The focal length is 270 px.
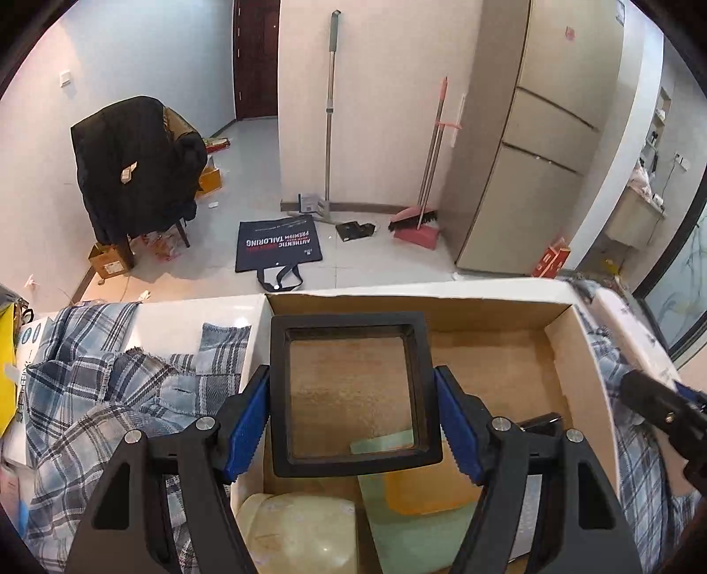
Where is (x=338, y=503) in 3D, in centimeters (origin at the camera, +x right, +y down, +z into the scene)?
(-0.6, 8.2, 8.5)

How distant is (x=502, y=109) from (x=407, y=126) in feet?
1.76

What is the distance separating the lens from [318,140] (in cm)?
121.5

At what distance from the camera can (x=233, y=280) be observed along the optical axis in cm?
117.6

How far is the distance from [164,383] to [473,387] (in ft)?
0.68

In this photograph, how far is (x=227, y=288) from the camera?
1146 millimetres

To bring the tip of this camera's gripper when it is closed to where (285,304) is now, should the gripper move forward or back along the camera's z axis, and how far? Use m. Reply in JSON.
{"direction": "forward", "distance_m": 0.028}

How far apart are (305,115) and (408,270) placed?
93.9 cm

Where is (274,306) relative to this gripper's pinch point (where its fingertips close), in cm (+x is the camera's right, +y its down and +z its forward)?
(-4.7, -3.0, 2.8)

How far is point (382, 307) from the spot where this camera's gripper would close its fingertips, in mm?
49

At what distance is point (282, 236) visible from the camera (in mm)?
1379

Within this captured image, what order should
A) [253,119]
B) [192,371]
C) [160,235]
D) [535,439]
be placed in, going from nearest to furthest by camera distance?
[535,439] < [192,371] < [160,235] < [253,119]

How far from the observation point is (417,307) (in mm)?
167

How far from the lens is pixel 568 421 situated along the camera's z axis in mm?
150

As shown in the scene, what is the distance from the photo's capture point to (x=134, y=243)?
1.30 metres

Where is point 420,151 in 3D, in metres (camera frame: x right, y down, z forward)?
(0.354, -0.782, 1.264)

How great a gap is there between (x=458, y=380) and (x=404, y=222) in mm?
1303

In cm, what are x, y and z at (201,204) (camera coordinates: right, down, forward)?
(-105.1, -65.2, 159.3)

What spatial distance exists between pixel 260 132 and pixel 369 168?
2.12 m

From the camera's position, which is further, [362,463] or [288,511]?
[362,463]

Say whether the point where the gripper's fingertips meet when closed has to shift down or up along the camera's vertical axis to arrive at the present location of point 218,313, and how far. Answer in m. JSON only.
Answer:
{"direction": "up", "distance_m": 0.023}

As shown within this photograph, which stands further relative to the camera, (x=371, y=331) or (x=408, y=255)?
(x=408, y=255)

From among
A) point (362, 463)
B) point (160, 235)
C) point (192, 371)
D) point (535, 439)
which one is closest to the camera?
point (535, 439)

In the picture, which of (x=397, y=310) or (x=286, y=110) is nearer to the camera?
(x=397, y=310)

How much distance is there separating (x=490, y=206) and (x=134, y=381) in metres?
1.24

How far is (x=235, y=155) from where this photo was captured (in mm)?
2168

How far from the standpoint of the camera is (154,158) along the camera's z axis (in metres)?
0.76
